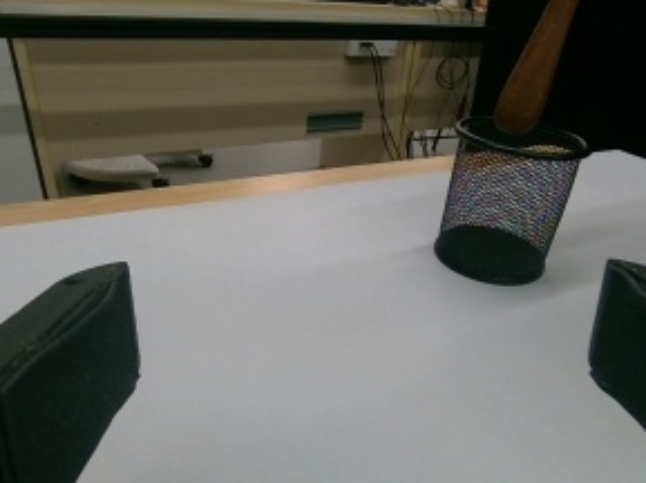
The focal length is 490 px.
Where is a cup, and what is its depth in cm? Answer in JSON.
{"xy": [513, 168], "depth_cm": 30.6}
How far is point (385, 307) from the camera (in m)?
0.313
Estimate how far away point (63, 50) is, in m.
1.201
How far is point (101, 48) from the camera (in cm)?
123.3
